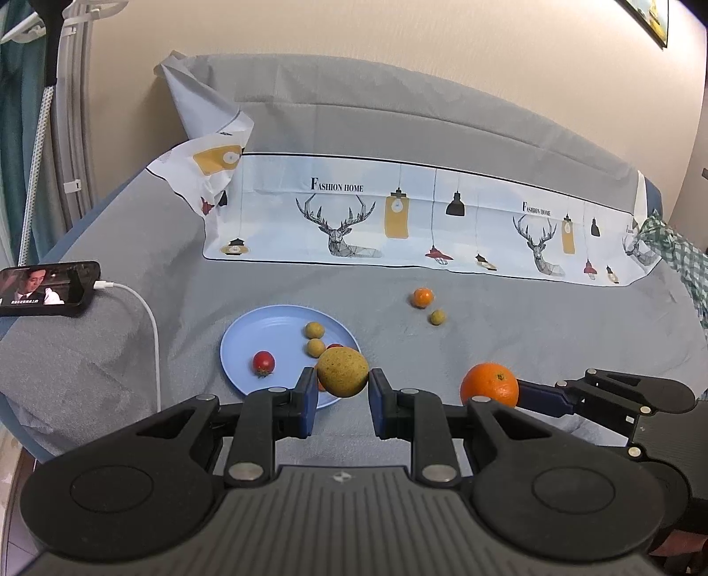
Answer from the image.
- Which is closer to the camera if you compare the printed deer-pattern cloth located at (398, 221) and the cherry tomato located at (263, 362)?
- Pretty sure it's the cherry tomato.
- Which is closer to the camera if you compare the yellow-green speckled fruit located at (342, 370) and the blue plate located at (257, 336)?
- Pretty sure it's the yellow-green speckled fruit.
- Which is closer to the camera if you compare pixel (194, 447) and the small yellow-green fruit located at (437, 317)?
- Pretty sure it's pixel (194, 447).
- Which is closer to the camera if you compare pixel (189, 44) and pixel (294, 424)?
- Pretty sure it's pixel (294, 424).
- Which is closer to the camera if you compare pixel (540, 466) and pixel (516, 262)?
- Pretty sure it's pixel (540, 466).
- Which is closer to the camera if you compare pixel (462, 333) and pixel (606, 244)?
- Pretty sure it's pixel (462, 333).
